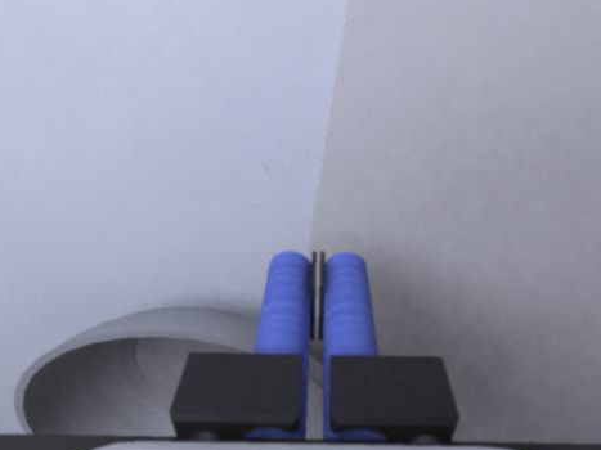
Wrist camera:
Report the depth value at the point at (548, 251). Report lengths in inches.
It's roughly 5.8 inches from the lens.

From where this photo was taken, how far away is the point at (512, 75)? Report lengths in inches.
I'd say 4.4 inches.

Depth of the point at (476, 144) from the viewer? Report lengths in inches.
Approximately 4.9 inches.

What depth does the camera see the point at (416, 248) at? Report lengths in inches.
The depth is 5.9 inches.

